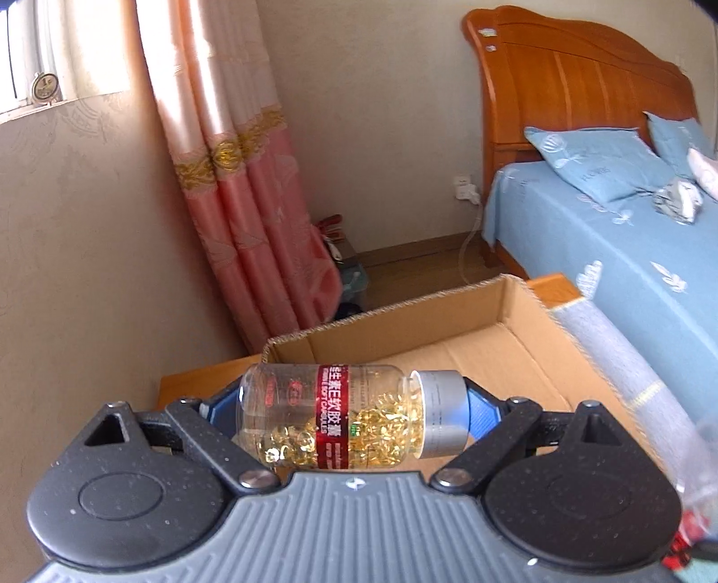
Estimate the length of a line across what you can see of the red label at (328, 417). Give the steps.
Actual span ≈ 1.1 cm
Opposite edges: (316, 417), (348, 417)
Span in the image = 348 − 316 = 32 px
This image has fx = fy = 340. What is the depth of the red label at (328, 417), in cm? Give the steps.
Depth = focal length × actual span ÷ span in the image = 340 × 1.1 ÷ 32 = 11.7 cm
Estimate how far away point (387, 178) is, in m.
1.24
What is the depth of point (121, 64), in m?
0.33
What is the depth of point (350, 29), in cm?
86.5
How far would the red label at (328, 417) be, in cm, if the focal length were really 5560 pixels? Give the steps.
Depth = focal length × actual span ÷ span in the image = 5560 × 1.1 ÷ 32 = 191.1 cm
